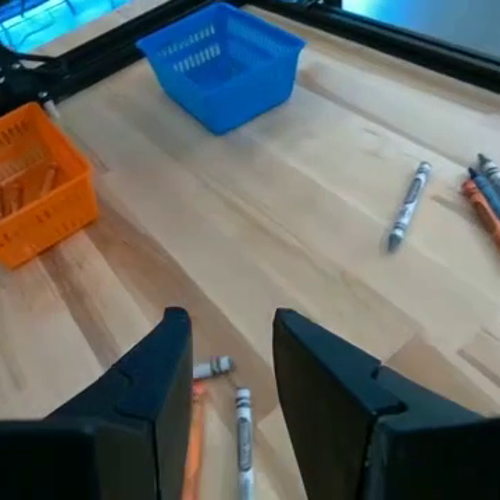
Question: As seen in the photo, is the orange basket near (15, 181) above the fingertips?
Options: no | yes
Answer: yes

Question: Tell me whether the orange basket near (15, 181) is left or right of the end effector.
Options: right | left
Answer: left

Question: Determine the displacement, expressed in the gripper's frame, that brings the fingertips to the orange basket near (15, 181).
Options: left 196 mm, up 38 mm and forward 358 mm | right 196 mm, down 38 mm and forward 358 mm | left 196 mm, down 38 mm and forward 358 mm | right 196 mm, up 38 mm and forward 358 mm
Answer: left 196 mm, down 38 mm and forward 358 mm

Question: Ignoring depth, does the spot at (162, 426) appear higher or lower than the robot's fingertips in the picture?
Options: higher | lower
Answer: lower

